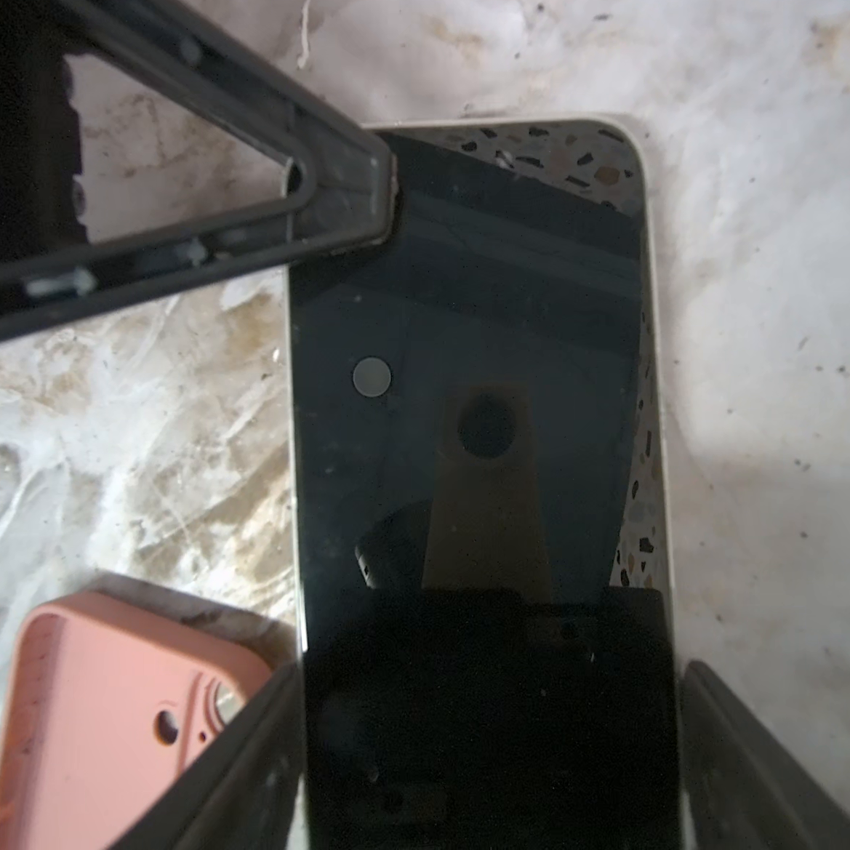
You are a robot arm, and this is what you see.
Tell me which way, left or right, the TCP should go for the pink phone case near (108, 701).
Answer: left
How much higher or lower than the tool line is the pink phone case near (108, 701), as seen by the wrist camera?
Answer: 3.3 cm down
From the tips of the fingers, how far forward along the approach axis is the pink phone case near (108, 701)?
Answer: approx. 2.1 cm
